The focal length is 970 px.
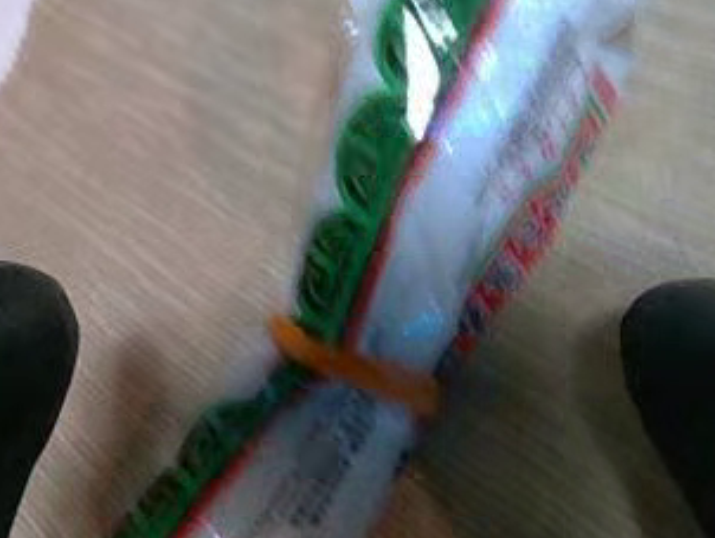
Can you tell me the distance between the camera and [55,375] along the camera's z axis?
0.096m

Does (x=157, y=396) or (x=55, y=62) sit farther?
(x=55, y=62)

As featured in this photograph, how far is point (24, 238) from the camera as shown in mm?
184

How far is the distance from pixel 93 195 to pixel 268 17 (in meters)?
0.047

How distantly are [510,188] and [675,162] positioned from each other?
2.3 centimetres

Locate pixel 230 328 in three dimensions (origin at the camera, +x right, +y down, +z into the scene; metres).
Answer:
(-0.020, 0.009, 0.147)

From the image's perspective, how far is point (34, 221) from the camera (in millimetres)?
185

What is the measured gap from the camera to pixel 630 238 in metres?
0.121

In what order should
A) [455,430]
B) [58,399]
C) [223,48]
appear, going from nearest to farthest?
1. [58,399]
2. [455,430]
3. [223,48]

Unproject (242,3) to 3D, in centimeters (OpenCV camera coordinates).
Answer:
(-2.2, -4.9, 17.5)

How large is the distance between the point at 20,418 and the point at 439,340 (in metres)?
0.051

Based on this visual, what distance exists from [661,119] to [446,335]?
39mm

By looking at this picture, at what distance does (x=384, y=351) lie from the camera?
0.114 meters

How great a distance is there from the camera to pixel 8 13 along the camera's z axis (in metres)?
0.223

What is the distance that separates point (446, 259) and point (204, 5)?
9.3 centimetres

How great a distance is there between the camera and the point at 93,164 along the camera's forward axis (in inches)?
7.10

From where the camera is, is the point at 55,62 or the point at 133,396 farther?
the point at 55,62

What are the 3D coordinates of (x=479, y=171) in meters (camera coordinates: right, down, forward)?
(0.014, -0.011, 0.112)

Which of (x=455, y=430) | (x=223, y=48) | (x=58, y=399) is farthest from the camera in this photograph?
(x=223, y=48)

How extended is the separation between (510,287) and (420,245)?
0.018m

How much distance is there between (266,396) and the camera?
11.6 cm

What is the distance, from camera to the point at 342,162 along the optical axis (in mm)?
118

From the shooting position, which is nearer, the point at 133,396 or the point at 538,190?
the point at 538,190
